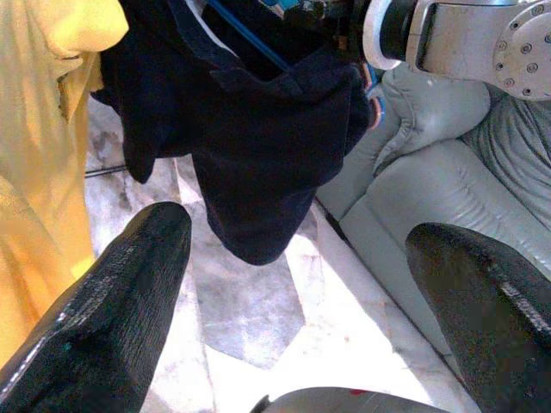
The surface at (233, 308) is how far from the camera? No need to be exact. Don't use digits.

thirty-five inches

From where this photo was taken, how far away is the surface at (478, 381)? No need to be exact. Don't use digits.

three inches

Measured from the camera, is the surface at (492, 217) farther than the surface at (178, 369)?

yes

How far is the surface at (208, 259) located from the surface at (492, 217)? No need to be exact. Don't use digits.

thirty inches

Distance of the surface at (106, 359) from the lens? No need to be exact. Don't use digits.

two inches

